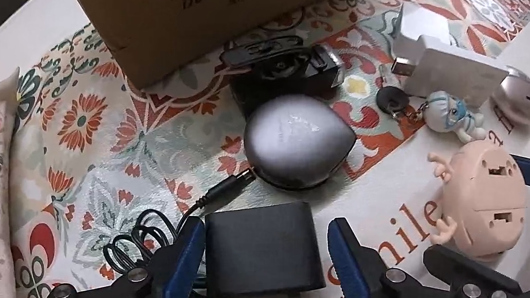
Q1. If the pink gadget were pushed a little toward the left edge of the frame, would it get farther from the centre?
A1. No

Q2. Of left or right, which half of the picture lacks the pink gadget?
A2. Left

